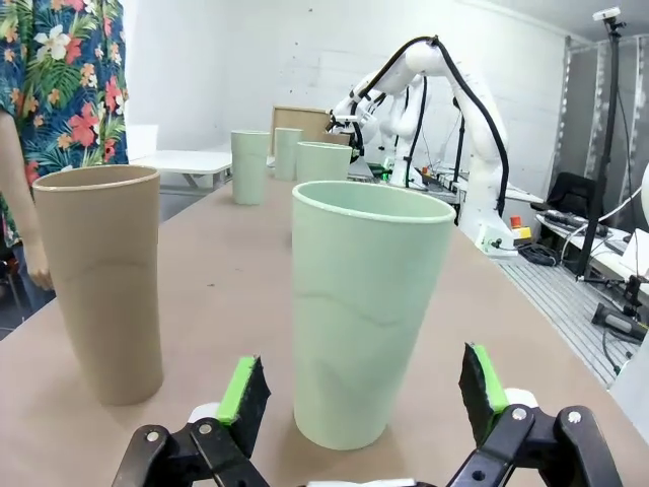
closest to lens, point (67, 391) or the mint cup at pixel (370, 309): The mint cup at pixel (370, 309)
estimated depth of the tan cup at pixel (98, 279): 18.6 cm
straight-line distance the mint cup at pixel (370, 309) to the tan cup at pixel (98, 279): 15.5 cm
closest between point (158, 62) and point (397, 372): Point (397, 372)
point (158, 62) to point (304, 440) straight line: 251.7 cm
